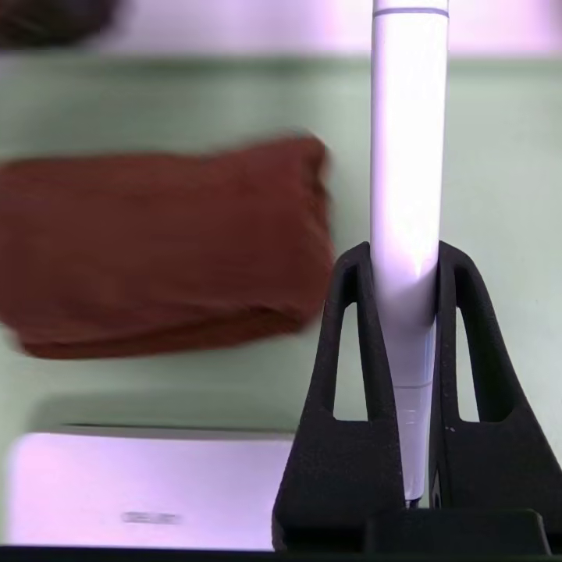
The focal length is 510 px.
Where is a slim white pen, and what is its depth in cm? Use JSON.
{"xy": [400, 299], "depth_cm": 11.3}
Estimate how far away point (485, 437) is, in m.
0.076
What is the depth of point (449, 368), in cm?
8.8
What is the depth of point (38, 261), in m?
0.174
